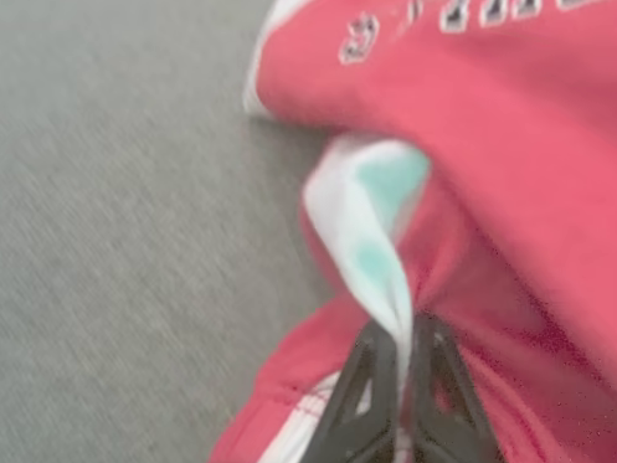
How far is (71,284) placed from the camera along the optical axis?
0.21 metres

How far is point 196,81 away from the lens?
0.25 metres

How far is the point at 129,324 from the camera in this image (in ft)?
0.64

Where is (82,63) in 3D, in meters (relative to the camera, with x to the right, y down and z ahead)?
(-0.097, -0.072, 0.290)

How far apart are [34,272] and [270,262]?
91 mm

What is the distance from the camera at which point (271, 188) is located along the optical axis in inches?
8.03

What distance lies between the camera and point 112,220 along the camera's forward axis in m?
0.22

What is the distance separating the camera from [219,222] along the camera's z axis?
0.20 meters

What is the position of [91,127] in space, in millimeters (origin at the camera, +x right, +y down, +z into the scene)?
(-84, -40, 259)

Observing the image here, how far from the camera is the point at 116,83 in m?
0.27

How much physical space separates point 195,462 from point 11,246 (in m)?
0.12

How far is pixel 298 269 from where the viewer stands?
18.1 centimetres

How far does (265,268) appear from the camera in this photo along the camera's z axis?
0.19m

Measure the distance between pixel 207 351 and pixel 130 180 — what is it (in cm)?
8.2

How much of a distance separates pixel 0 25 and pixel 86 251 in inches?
7.13

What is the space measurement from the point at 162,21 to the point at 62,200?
9.9 centimetres

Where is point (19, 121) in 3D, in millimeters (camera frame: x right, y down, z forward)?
(-121, -46, 281)
